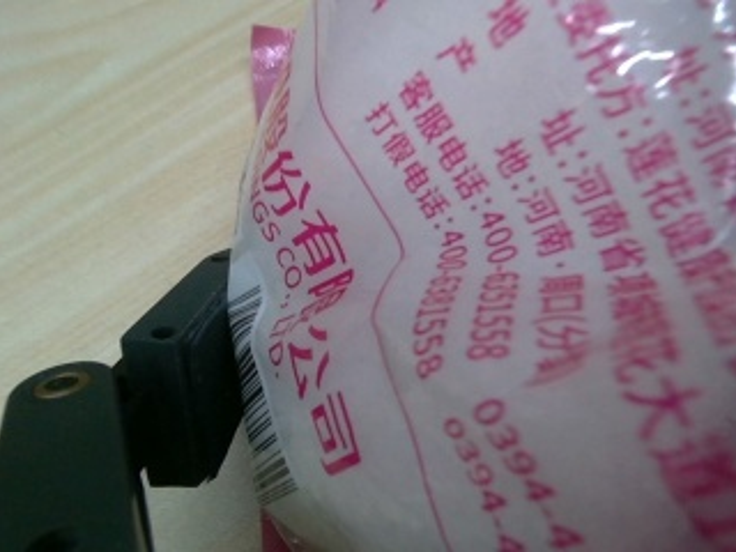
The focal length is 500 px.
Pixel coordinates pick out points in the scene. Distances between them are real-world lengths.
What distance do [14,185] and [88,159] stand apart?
18mm

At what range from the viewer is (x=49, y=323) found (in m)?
0.113

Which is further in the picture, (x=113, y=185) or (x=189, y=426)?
(x=113, y=185)

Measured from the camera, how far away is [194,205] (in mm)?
124

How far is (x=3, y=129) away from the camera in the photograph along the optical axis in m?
0.140

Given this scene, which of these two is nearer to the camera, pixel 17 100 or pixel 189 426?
pixel 189 426

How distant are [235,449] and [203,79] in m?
0.103

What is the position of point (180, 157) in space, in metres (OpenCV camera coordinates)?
(-0.048, -0.030, 0.132)

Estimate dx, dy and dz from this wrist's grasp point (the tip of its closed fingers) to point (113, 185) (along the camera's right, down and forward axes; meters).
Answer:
(-0.082, -0.025, 0.019)

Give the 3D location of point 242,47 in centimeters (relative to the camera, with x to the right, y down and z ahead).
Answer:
(-3.6, -6.7, 15.0)

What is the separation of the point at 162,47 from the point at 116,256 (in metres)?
0.071

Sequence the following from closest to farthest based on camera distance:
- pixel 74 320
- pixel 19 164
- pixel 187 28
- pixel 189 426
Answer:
pixel 189 426, pixel 74 320, pixel 19 164, pixel 187 28

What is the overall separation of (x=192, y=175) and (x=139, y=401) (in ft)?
0.234

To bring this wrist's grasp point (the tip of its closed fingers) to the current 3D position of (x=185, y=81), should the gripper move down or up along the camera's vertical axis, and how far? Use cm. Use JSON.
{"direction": "up", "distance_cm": 5.7}

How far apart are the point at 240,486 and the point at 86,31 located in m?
0.143

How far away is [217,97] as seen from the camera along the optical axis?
14.1 cm

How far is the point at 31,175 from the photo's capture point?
0.132m

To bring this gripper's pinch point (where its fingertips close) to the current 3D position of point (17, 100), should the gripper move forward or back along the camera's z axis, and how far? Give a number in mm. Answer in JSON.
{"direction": "forward", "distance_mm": 34}

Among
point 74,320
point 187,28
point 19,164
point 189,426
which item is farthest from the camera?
point 187,28

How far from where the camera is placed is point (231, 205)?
12.4 cm

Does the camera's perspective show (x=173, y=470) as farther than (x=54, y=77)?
No

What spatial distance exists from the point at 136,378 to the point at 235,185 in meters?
0.065

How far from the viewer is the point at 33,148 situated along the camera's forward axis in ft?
0.447

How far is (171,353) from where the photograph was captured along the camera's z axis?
0.234ft

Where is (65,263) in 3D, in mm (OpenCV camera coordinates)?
(-69, -3, 119)

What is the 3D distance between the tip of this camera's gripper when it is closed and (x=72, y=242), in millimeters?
89

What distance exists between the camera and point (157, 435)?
0.073 meters
